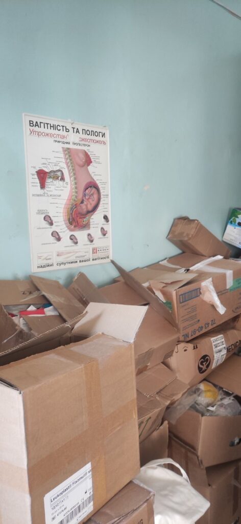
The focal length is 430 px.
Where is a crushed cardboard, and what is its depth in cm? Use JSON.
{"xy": [156, 397], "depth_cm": 194.1}
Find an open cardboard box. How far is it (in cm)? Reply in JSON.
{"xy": [148, 331], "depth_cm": 205.4}
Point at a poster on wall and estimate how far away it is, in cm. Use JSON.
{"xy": [67, 193], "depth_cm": 224.8}
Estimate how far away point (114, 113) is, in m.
2.419
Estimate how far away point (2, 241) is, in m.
2.052
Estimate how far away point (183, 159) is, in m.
2.901
